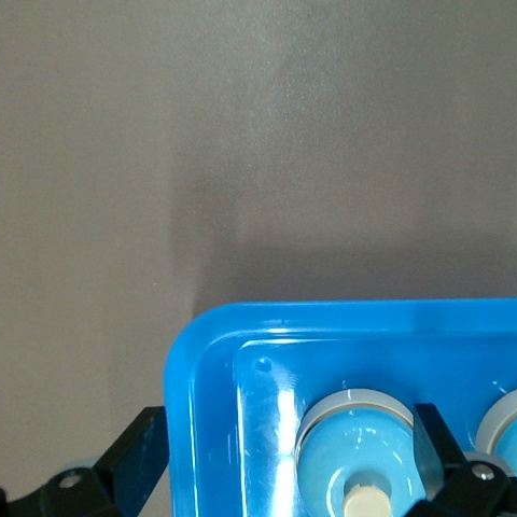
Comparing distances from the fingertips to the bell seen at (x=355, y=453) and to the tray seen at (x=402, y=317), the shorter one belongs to the bell.
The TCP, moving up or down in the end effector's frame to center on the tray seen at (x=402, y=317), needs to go 1.4 inches up.
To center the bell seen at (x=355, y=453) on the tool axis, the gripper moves 1.1 inches right and 0.9 inches down.
